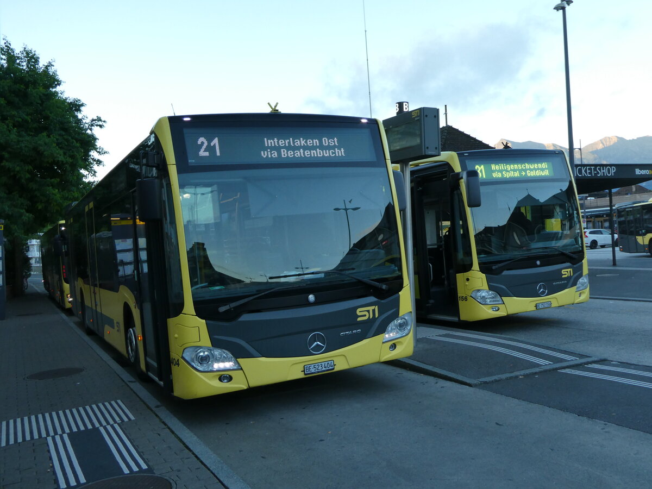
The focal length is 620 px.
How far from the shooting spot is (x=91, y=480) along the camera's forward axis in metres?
4.74

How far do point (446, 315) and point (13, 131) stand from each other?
18.3 metres

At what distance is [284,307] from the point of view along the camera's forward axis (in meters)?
5.93

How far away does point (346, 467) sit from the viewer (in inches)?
183

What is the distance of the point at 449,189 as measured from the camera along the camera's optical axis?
34.3ft

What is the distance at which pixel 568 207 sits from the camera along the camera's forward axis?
10797 millimetres

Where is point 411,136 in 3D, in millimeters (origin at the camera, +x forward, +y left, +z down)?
(8461, -1161, -1479)

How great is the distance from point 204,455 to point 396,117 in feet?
18.0

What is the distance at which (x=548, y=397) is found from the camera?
20.2 feet

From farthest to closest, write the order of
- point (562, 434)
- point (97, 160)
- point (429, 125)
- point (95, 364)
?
point (97, 160) > point (95, 364) > point (429, 125) > point (562, 434)

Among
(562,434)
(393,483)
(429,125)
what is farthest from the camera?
(429,125)

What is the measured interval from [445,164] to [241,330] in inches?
239

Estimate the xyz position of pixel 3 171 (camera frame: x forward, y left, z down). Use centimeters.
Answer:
(2288, 1190, -270)

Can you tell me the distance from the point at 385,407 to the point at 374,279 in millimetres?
1300

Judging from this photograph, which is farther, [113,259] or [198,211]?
[113,259]

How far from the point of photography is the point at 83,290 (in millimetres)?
13344

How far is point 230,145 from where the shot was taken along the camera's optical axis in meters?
6.02

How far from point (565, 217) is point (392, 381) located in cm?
521

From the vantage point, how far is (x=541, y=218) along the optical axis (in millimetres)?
10555

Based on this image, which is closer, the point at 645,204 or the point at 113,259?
the point at 113,259

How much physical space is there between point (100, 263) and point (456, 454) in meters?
7.31

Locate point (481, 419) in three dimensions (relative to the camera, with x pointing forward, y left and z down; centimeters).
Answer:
(561, -141, 159)

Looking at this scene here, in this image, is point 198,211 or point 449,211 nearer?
point 198,211
